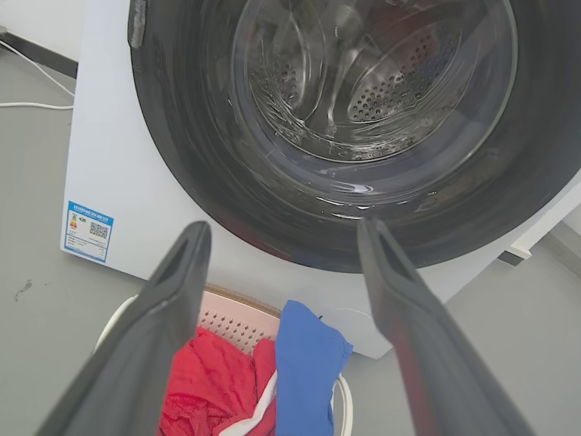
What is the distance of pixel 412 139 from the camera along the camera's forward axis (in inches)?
19.02

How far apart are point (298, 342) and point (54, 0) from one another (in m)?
1.03

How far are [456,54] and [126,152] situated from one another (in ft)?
1.36

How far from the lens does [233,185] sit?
0.46 meters

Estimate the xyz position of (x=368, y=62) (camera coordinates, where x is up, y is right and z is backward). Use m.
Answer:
(0.180, 0.090, -0.420)

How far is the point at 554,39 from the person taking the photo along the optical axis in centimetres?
32.7

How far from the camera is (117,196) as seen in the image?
0.53 metres

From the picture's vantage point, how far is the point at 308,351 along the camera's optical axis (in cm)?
49.2

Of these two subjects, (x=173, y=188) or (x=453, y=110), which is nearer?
(x=453, y=110)

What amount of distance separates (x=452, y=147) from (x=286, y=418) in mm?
384

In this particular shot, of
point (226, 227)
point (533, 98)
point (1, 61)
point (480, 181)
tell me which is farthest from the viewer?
point (1, 61)

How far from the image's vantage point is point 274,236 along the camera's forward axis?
494 mm

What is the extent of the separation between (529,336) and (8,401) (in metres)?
1.20

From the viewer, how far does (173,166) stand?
45.0cm

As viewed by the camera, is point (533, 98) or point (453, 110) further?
point (453, 110)

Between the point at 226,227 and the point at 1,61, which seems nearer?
the point at 226,227

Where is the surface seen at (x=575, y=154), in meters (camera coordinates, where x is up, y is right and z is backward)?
(0.067, 0.302, -0.375)

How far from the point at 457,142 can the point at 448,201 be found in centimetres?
7.3

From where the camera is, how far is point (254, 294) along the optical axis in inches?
24.80

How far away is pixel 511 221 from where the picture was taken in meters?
0.43

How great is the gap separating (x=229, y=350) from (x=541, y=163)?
0.47m

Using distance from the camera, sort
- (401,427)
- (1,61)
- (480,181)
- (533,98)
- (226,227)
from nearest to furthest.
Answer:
(533,98)
(480,181)
(226,227)
(401,427)
(1,61)

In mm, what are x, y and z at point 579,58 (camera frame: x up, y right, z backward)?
(150, 272, -327)
